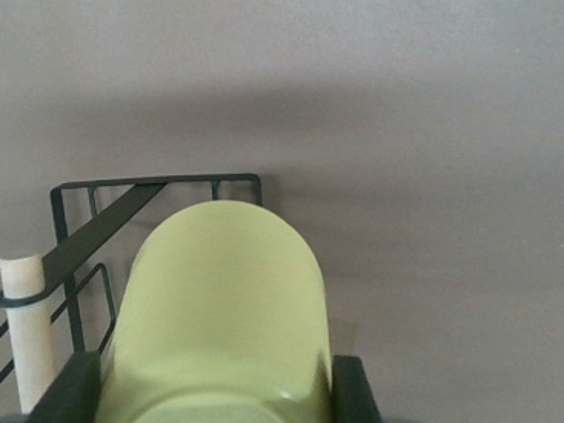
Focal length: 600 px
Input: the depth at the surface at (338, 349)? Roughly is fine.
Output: 39 cm or so.
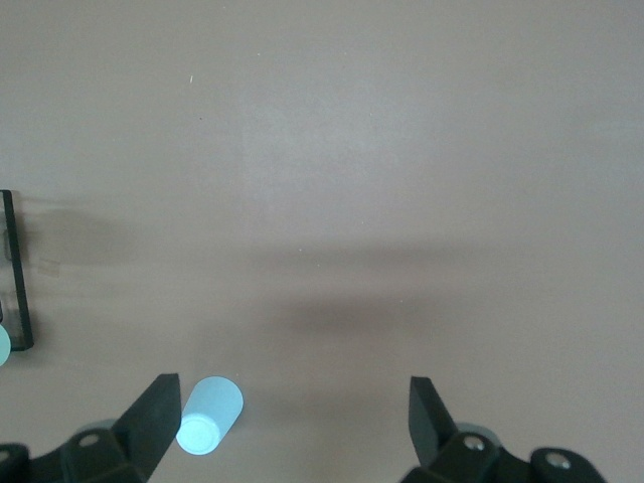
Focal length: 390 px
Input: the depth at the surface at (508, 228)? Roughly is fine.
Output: 52 cm or so.
